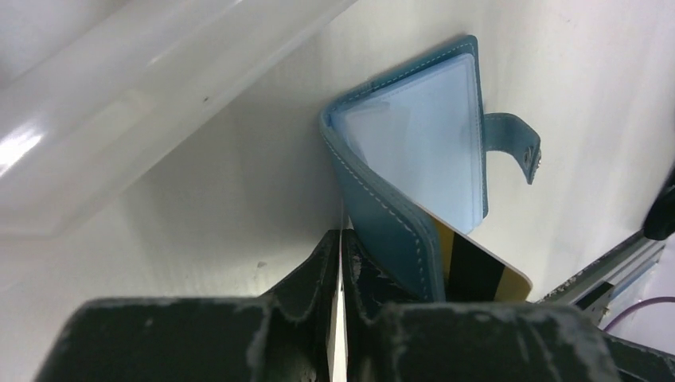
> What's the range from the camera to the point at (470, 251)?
0.10 m
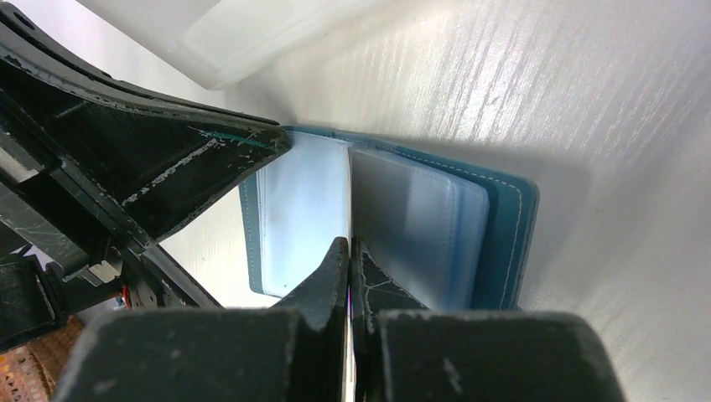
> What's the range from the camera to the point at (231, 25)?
0.14 m
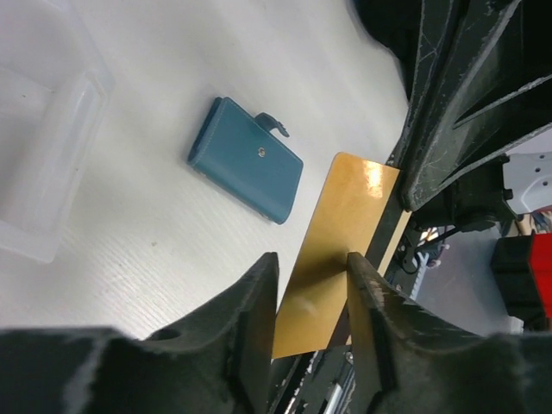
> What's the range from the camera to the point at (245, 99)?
0.36 m
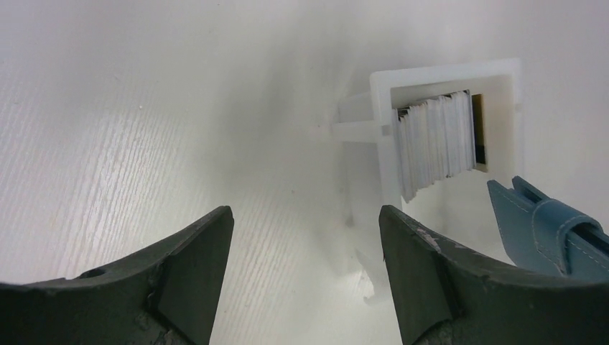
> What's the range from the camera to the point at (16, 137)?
0.19 m
